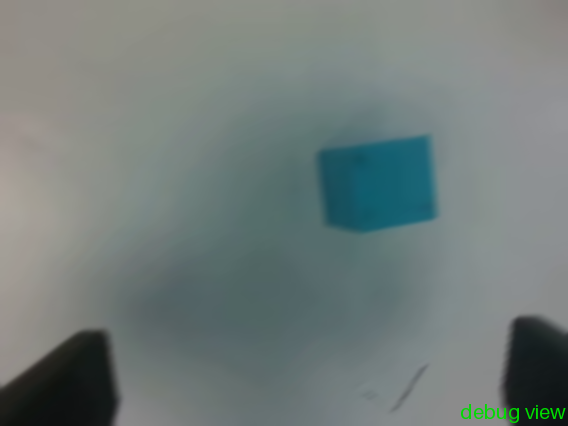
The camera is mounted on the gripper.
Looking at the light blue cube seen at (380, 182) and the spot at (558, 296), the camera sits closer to the light blue cube seen at (380, 182).
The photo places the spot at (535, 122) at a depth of 31 centimetres.
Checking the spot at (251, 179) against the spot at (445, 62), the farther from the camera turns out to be the spot at (445, 62).
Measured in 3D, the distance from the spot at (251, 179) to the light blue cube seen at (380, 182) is 7 centimetres.
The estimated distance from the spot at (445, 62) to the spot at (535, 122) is 8 centimetres.
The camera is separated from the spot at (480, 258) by 30 centimetres.
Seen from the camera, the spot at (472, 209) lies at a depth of 29 centimetres.
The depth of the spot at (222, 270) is 24 centimetres.
